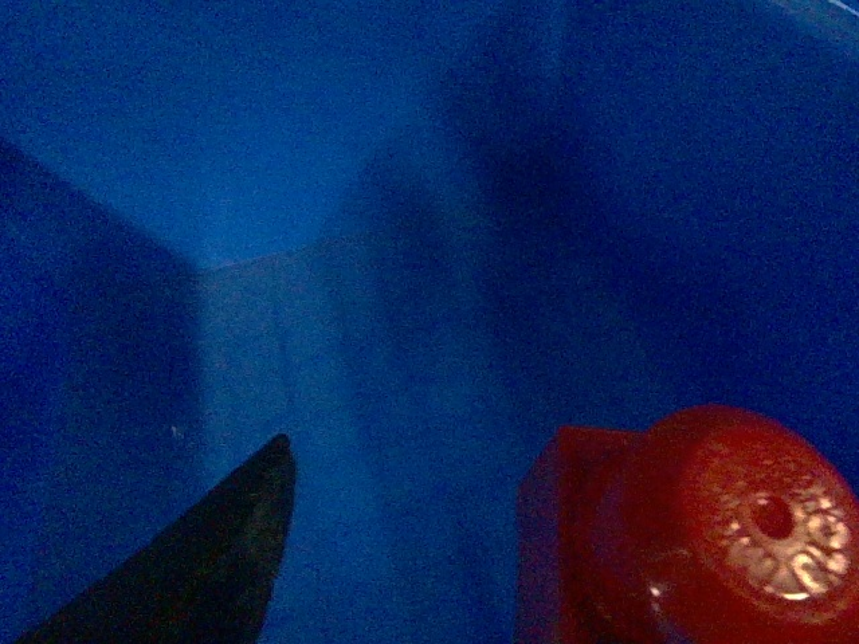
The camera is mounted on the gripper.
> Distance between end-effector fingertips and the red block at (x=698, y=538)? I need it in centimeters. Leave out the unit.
4.1
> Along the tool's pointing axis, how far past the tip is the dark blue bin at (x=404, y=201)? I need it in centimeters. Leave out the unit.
26.9
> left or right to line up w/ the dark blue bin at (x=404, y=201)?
left
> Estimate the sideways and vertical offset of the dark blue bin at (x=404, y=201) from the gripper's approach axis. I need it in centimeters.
left 3.5 and down 3.1
